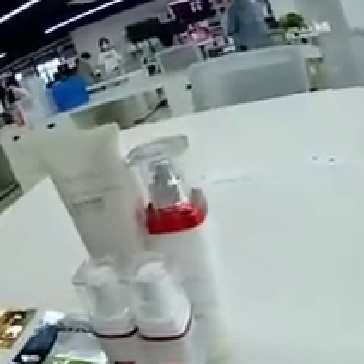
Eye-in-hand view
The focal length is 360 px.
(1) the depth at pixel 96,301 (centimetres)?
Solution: About 18.5 cm.
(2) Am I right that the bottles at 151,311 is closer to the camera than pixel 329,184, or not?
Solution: Yep.
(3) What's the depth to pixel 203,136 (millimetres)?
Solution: About 862 mm.
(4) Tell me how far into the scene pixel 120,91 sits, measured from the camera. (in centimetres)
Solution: About 274.1 cm.
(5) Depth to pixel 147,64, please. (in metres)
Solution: About 4.491 m.
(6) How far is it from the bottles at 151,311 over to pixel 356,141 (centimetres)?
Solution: About 55.4 cm.
